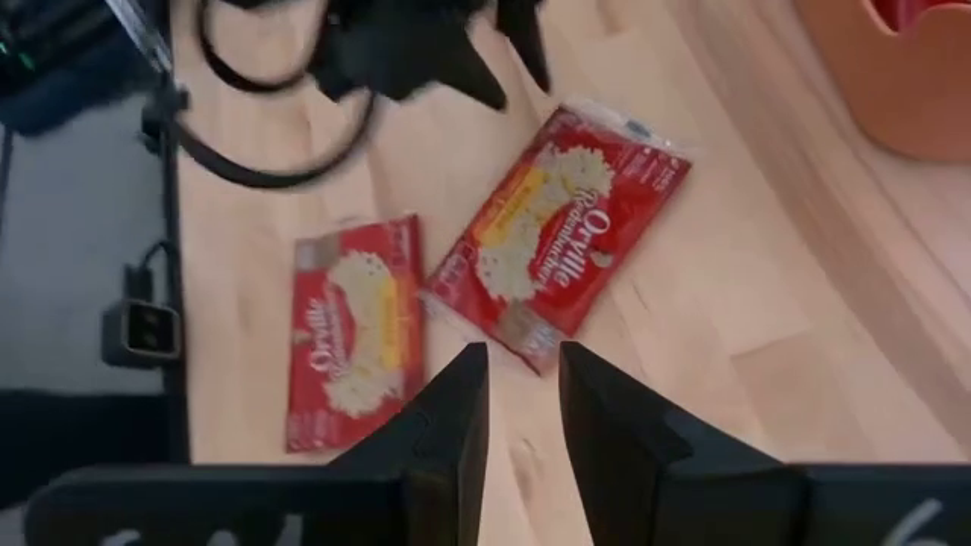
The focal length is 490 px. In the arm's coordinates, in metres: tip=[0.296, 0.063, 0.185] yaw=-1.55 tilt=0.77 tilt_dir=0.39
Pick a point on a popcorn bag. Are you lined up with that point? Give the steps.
Popcorn bag: pixel (534, 258)
Spot straight below the gripper: (613, 416)
Offset right in the image ≈ -0.040 m
Offset up in the image ≈ 0.097 m
Image right, in the arm's axes = (cos(yaw), sin(yaw)) = (cos(-1.55), sin(-1.55)) = (0.021, -1.000)
Image up, in the arm's axes = (-sin(yaw), cos(yaw)) = (1.000, 0.021)
Move = offset right · image right + offset up · image up = -0.040 · (0.021, -1.000) + 0.097 · (1.000, 0.021) = (0.096, 0.042) m
Goal = tip + move = (0.296, 0.063) + (0.096, 0.042) = (0.392, 0.105) m
Distance to move = √(0.096² + 0.042²) = 0.105 m
Lined up (within 0.02 m)? 0.105 ≥ 0.02, so no
